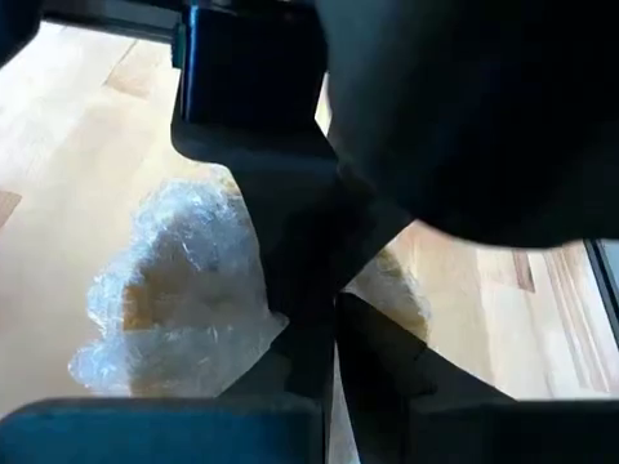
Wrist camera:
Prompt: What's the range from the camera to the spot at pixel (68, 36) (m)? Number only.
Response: 0.242

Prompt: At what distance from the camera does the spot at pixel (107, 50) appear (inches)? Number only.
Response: 9.6

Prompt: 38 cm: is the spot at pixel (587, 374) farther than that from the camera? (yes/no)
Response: no

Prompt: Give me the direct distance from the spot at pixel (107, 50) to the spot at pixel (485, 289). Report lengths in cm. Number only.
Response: 26.2

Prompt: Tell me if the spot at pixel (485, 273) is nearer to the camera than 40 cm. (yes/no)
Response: yes

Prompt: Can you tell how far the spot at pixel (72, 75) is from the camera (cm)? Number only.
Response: 22.9

